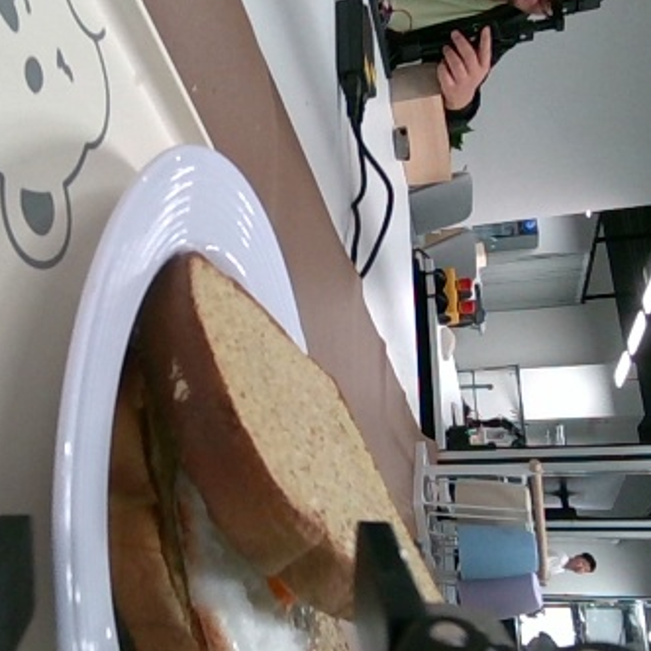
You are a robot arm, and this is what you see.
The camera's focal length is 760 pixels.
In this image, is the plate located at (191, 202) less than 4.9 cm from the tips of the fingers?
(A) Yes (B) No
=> B
